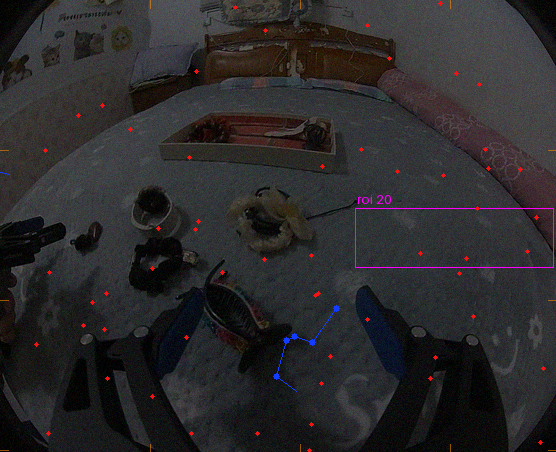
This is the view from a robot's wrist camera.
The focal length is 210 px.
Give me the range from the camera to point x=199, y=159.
It's about 351 millimetres away.
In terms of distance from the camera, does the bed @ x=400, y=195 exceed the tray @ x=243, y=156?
no
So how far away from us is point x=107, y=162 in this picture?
Somewhere near 384 millimetres.
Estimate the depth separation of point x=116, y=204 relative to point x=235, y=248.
It's 55 millimetres farther away.
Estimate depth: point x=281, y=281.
The depth is 180 millimetres.
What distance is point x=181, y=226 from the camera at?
Looks like 230 millimetres.
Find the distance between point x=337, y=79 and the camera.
It's about 1457 millimetres away.
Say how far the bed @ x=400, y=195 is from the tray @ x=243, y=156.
They're about 253 millimetres apart.
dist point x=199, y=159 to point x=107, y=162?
It comes to 284 millimetres.
